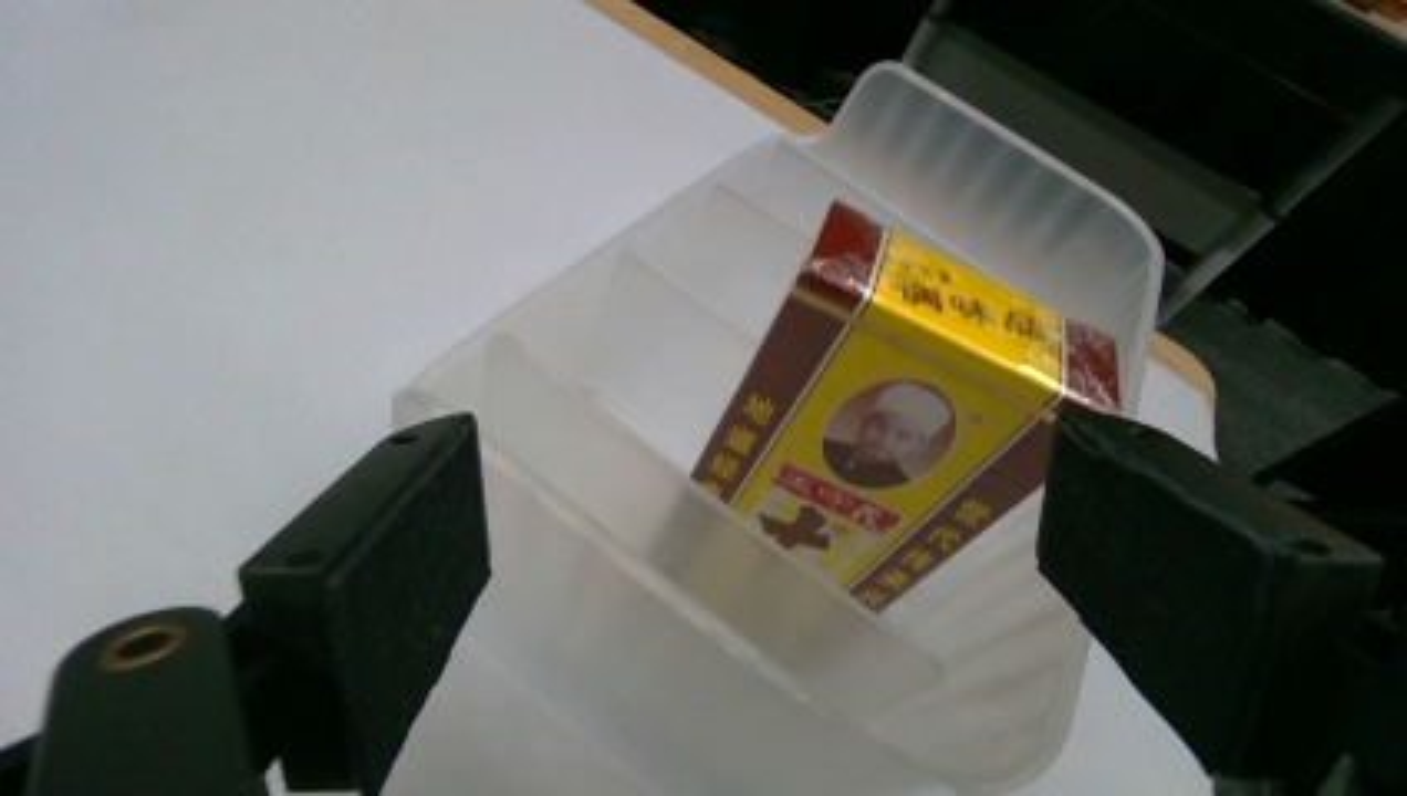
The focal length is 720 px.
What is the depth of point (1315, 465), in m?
1.104
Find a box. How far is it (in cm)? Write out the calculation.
Position in the image: (877, 449)
Endpoints: (759, 351), (1029, 493)
Size in pixels = sqrt((1029 - 759)^2 + (493 - 351)^2) = 305 px
Actual size ≈ 5.8 cm
Distance = focal length * actual size / size in pixels = 720 * 5.8 / 305 = 13.7 cm
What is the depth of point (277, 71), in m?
0.301
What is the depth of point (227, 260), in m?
0.237
